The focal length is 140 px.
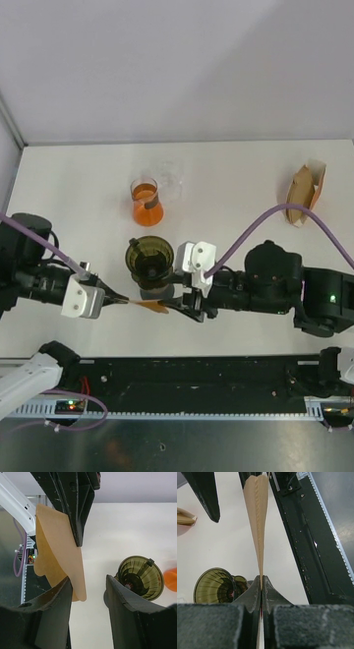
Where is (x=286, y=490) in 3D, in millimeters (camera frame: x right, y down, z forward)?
(76, -250, 516)

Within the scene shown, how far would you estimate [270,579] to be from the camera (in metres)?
0.472

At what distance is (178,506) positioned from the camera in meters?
0.716

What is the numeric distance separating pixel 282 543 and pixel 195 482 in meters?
0.386

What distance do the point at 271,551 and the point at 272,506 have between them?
0.573 feet

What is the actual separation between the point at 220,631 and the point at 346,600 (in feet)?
1.413

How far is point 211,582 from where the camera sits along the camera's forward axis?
329mm

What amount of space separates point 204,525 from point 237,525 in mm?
168

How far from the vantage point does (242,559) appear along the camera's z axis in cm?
52.3

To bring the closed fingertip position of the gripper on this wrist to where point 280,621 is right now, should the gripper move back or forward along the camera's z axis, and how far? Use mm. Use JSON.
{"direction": "back", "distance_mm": 116}

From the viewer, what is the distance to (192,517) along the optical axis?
0.653 m

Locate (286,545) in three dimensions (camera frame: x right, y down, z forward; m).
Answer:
(0.069, -0.051, 0.481)

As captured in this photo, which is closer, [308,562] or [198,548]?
[308,562]

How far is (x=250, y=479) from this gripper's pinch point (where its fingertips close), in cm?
9.1

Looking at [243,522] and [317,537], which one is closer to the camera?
[317,537]

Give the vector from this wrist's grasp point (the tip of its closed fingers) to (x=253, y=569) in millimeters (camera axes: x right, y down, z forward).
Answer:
(-38, 11, 350)

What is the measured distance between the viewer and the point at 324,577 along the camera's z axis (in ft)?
1.370

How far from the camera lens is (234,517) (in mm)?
577

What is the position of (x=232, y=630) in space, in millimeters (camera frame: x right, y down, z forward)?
(-7, 16, 32)

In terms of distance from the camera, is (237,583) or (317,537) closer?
(237,583)

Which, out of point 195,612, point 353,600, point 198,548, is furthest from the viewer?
point 198,548

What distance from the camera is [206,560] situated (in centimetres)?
57.6

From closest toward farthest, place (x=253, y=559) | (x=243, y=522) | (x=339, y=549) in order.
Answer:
(x=339, y=549), (x=253, y=559), (x=243, y=522)

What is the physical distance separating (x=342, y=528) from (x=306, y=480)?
0.704ft

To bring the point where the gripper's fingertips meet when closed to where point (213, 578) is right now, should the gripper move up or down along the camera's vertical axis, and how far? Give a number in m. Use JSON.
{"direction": "down", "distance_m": 0.023}

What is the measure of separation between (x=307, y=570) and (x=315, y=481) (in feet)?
1.022

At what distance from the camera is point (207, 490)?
132mm
